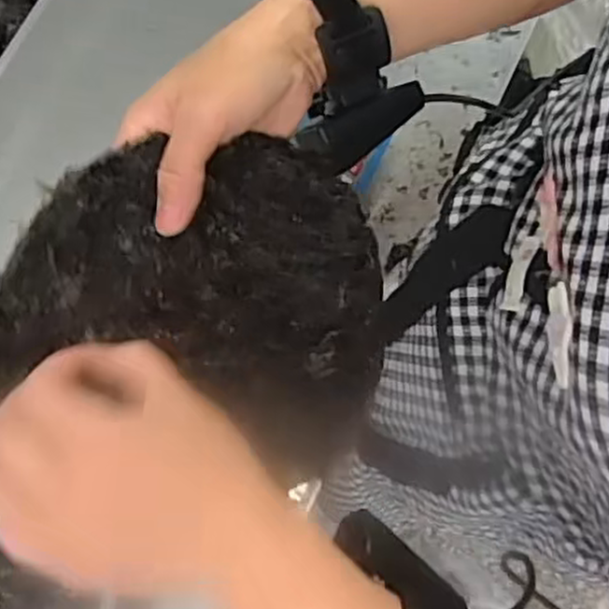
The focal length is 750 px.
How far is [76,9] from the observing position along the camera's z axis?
579 millimetres

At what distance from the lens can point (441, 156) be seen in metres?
0.765

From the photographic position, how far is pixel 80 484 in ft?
0.955

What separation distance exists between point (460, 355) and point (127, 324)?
20.6cm

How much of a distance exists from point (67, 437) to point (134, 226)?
0.323 ft

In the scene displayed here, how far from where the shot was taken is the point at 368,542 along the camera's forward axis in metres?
0.369

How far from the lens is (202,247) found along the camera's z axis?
14.17 inches

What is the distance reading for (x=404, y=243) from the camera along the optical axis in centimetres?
75.8

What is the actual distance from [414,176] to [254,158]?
43.3 centimetres

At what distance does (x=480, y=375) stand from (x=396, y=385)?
112 mm

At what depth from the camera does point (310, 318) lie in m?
0.393

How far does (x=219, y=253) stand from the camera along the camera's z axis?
36.4 centimetres

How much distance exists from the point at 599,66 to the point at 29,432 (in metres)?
0.265

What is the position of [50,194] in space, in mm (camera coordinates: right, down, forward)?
(-110, -49, 323)

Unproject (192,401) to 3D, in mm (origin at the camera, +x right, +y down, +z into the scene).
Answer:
(-45, 37, 317)

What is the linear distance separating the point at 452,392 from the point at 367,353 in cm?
8.4

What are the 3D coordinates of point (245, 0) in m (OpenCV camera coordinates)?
(-0.050, -0.257, 0.603)

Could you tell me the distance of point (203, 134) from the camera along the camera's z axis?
32.2 centimetres
